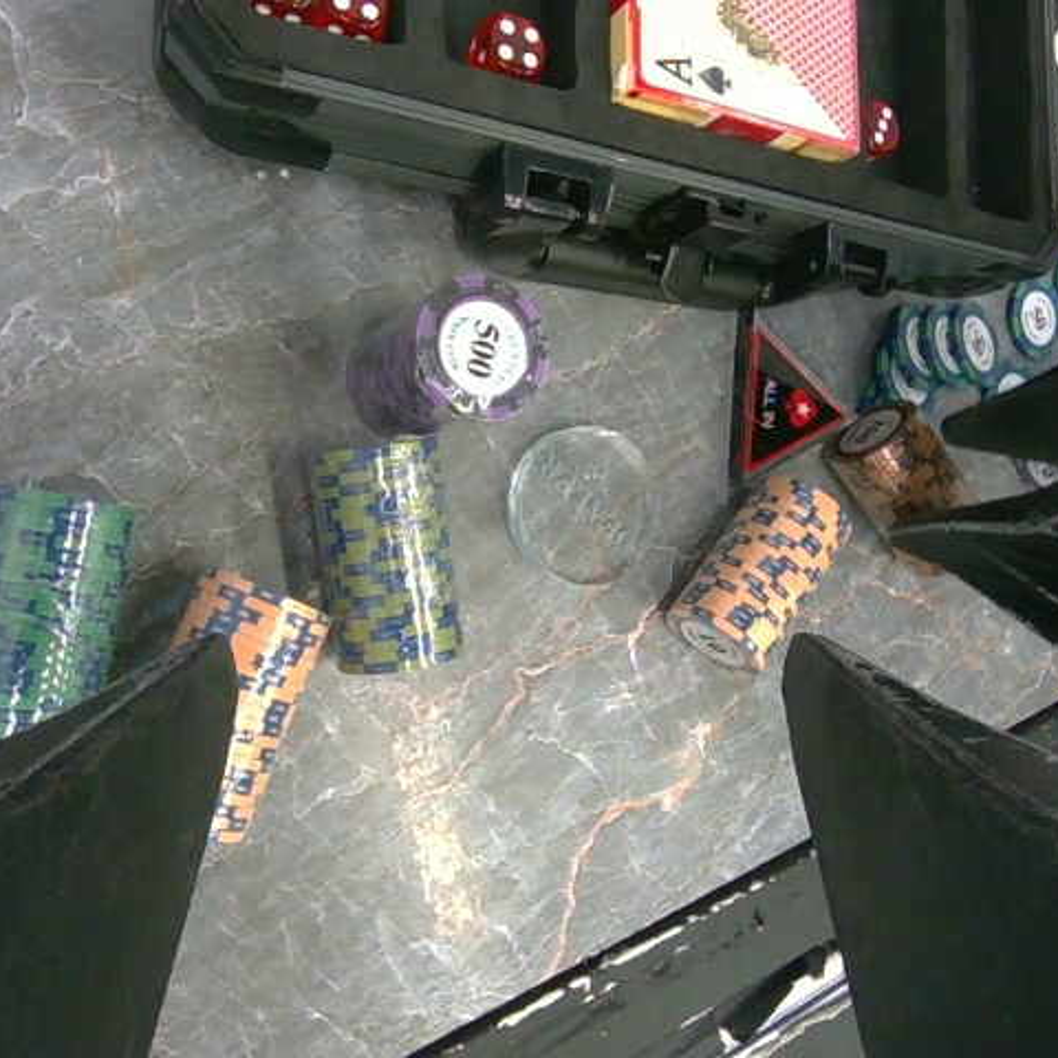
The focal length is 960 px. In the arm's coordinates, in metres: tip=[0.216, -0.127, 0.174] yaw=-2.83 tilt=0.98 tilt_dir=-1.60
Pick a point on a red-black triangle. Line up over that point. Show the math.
Red-black triangle: at (787, 408)
Where the gripper would land: (308, 610)
Gap right in the image ~ 0.201 m
Gap up in the image ~ 0.071 m
Image right, in the arm's axes = (cos(yaw), sin(yaw)) = (cos(-2.83), sin(-2.83)) = (-0.952, -0.307)
Image up, in the arm's axes = (-sin(yaw), cos(yaw)) = (0.307, -0.952)
Move = gap right * image right + gap up * image up = 0.201 * (-0.952, -0.307) + 0.071 * (0.307, -0.952) = (-0.170, -0.129) m
Goal = tip + move = (0.216, -0.127) + (-0.170, -0.129) = (0.046, -0.256) m
Distance to move = sqrt((-0.170)**2 + (-0.129)**2) = 0.213 m
Lined up to begin with (within 0.02 m)? 0.213 >= 0.02, so no
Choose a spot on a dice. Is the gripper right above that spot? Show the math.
Dice: at (508, 54)
Where the gripper would land: (308, 610)
Gap right in the image ~ 0.051 m
Gap up in the image ~ 0.155 m
Image right, in the arm's axes = (cos(yaw), sin(yaw)) = (cos(-2.83), sin(-2.83)) = (-0.952, -0.307)
Image up, in the arm's axes = (-sin(yaw), cos(yaw)) = (0.307, -0.952)
Move = gap right * image right + gap up * image up = 0.051 * (-0.952, -0.307) + 0.155 * (0.307, -0.952) = (-0.001, -0.163) m
Goal = tip + move = (0.216, -0.127) + (-0.001, -0.163) = (0.215, -0.290) m
Distance to move = sqrt((-0.001)**2 + (-0.163)**2) = 0.163 m
Lined up (within 0.02 m)? 0.163 >= 0.02, so no
